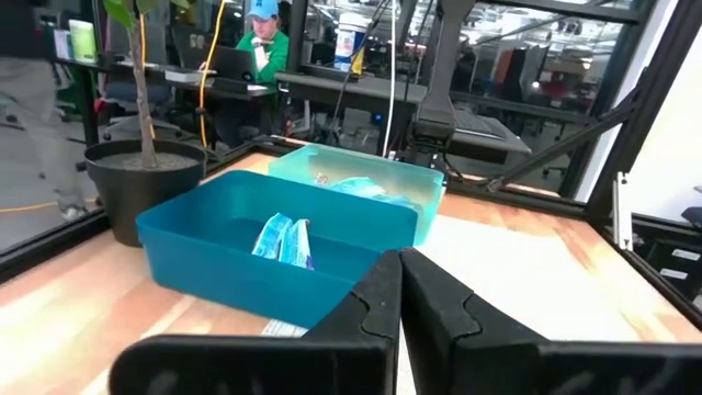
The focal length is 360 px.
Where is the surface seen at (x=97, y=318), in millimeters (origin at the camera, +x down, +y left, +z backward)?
(99, 217, -297)

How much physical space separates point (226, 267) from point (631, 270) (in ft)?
1.952

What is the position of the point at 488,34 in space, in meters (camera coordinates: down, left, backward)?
(-1.301, -1.050, -2.751)

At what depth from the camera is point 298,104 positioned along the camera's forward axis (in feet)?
3.768

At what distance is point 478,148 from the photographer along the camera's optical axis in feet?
3.436

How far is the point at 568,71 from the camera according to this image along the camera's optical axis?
8.650 feet

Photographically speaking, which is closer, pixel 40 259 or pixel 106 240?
pixel 40 259

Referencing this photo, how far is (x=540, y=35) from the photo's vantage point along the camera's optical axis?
2631 millimetres

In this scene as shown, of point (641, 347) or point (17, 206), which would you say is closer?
point (641, 347)

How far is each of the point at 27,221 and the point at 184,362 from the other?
2646 millimetres

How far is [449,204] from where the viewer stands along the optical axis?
68.4cm

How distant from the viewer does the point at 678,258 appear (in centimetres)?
69.3

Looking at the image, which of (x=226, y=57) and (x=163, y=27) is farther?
(x=163, y=27)

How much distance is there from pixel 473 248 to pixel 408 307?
1.543 ft

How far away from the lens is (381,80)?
1250 millimetres

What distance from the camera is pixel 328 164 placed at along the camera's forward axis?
0.690m

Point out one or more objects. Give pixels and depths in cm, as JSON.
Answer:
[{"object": "blue bar", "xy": [284, 238], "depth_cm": 41.4}, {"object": "blue tray", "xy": [219, 263], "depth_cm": 31.5}]

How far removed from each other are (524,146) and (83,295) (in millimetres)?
1090
